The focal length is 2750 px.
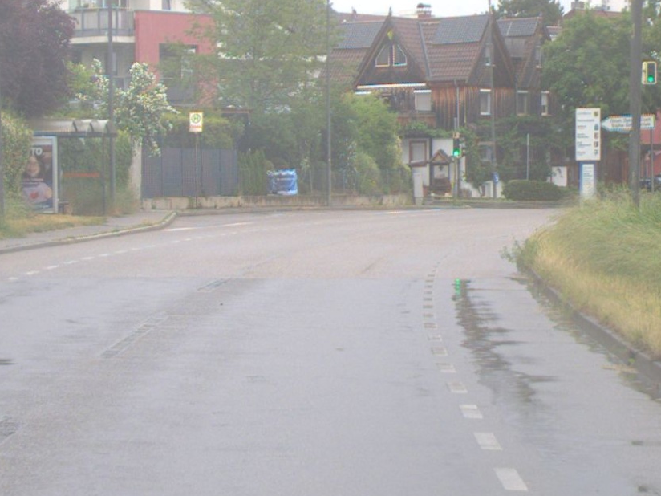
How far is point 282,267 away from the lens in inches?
1659

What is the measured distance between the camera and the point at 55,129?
234ft

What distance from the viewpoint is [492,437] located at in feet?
52.4

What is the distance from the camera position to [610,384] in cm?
2003

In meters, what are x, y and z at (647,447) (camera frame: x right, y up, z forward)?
(1.75, -1.09, 15.24)

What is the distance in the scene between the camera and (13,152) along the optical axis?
67595 millimetres

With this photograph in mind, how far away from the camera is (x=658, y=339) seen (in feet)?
72.7

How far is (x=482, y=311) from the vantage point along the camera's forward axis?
1174 inches

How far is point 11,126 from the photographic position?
6683 cm

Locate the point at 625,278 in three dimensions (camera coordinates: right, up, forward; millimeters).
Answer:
(3301, -336, 30878)

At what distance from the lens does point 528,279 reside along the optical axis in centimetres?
3914
